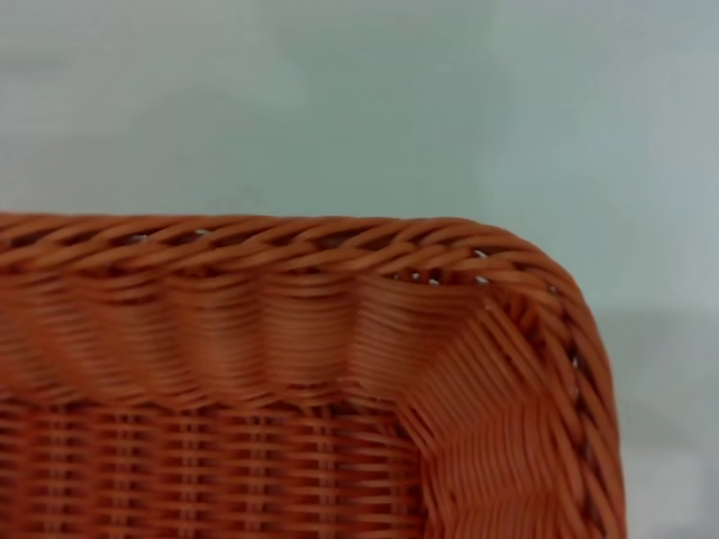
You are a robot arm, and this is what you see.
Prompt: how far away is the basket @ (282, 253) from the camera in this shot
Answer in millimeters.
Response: Somewhere near 189 mm.

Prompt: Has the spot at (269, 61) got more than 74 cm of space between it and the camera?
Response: No.

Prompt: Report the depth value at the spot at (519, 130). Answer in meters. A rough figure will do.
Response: 0.31 m from the camera.

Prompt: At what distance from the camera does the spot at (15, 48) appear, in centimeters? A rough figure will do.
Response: About 31 cm.

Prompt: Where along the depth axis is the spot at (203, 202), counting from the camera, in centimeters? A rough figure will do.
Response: Somewhere near 29 cm.

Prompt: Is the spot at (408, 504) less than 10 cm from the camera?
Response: No.

